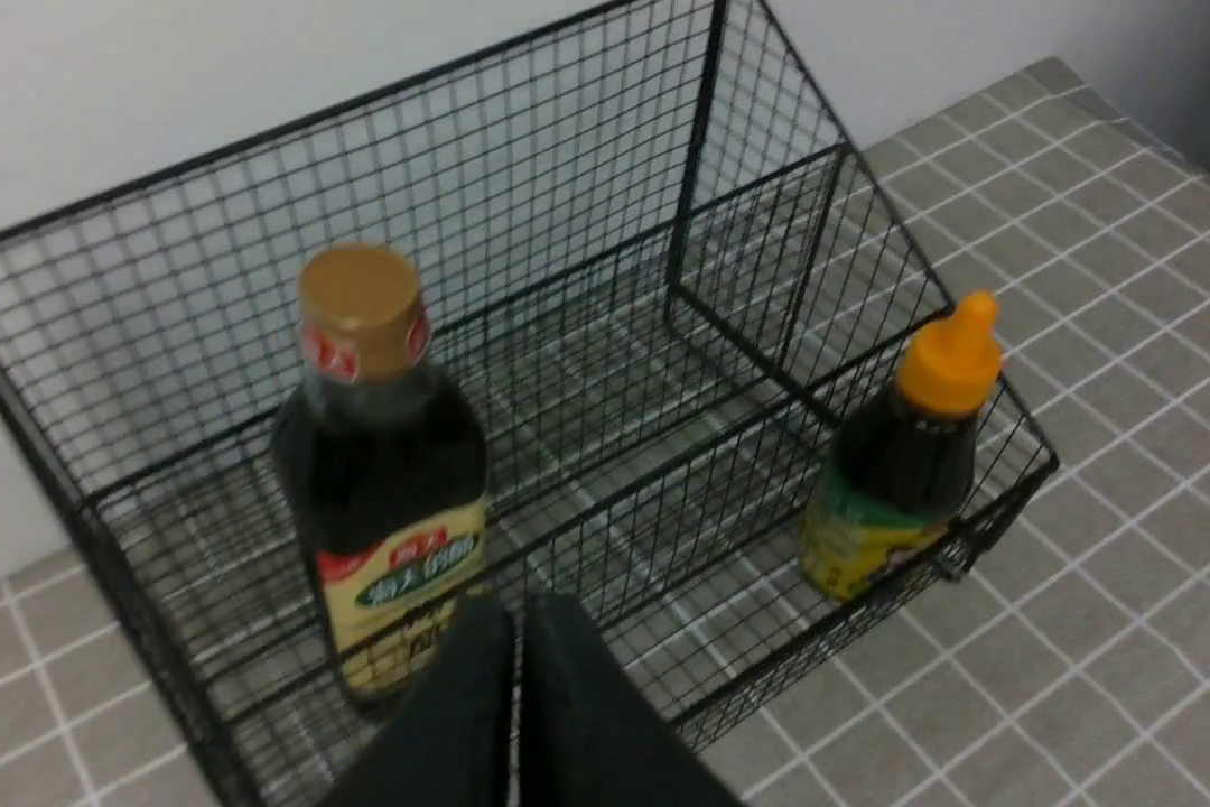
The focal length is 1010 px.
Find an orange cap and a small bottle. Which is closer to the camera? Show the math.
Orange cap: at (953, 356), depth ~ 37.2 cm
Small bottle: at (893, 485), depth ~ 41.7 cm
Compare the depths: 37.2 < 41.7
Closer to the camera: orange cap
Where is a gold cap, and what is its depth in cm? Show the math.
Pixel: (361, 295)
Opposite edges: (363, 245), (366, 379)
Apparent span = sqrt((366 - 363)**2 + (379 - 245)**2) = 134 px
True span ~ 3.7 cm
Distance = focal length * true span / apparent span = 1010 * 3.7 / 134 = 27.9 cm
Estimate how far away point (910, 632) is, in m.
0.518
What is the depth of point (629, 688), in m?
0.092
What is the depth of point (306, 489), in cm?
31.1
